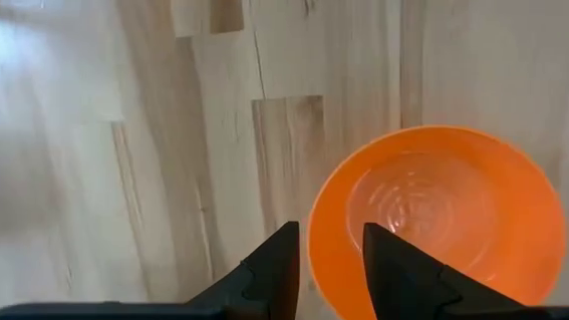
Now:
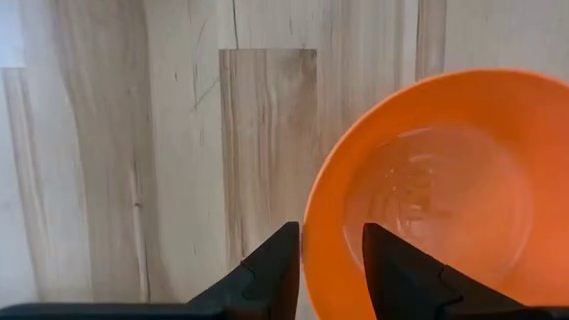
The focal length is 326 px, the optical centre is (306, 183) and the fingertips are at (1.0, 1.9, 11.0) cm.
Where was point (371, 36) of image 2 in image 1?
[364, 83]
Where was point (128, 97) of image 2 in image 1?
[191, 138]
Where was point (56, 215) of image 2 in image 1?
[150, 218]
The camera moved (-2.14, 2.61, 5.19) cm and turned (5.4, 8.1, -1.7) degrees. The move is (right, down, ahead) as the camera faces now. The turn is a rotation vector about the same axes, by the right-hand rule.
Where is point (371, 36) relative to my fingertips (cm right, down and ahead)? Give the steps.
In image 1: (364, 83)
Lens distortion: small
Without the rotation = (364, 83) rotated by (-5.4, -8.1, 1.7) degrees = (319, 118)
Parallax in y = 118 − 36 = 82 px
Pixels from centre = 118 − 183 = -65 px
Depth = (focal length × move down − pixels from centre × move ahead) ÷ parallax = (326 × 2.61 − (-65) × 5.19) ÷ 82 = (850.86 − (-337.35)) ÷ 82 = 1188.21 ÷ 82 = 14.5 cm
Right of the camera = (x − centre x) × depth ÷ focal length = (371 − 306) × 14.5 ÷ 326 = 2.9 cm
Down from the camera = (y − centre y) × depth ÷ focal length = (36 − 183) × 14.5 ÷ 326 = -6.5 cm
Offset = (right, down, depth) − fingertips = (2.9, -6.5, 14.5) − (1.0, 1.9, 11.0) = (1.9, -8.4, 3.5) cm
Between the fingers? no
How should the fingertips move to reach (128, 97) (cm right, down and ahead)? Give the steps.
In image 1: (191, 138)
Lens distortion: small
Without the rotation = (191, 138) rotated by (-5.4, -8.1, 1.7) degrees = (138, 163)
Parallax in y = 163 − 97 = 66 px
Pixels from centre = 163 − 183 = -20 px
Depth = (focal length × move down − pixels from centre × move ahead) ÷ parallax = (326 × 2.61 − (-20) × 5.19) ÷ 66 = (850.86 − (-103.8)) ÷ 66 = 954.66 ÷ 66 = 14.5 cm
Right of the camera = (x − centre x) × depth ÷ focal length = (128 − 306) × 14.5 ÷ 326 = -7.9 cm
Down from the camera = (y − centre y) × depth ÷ focal length = (97 − 183) × 14.5 ÷ 326 = -3.8 cm
Offset = (right, down, depth) − fingertips = (-7.9, -3.8, 14.5) − (1.0, 1.9, 11.0) = (-8.9, -5.7, 3.5) cm
Between the fingers? no
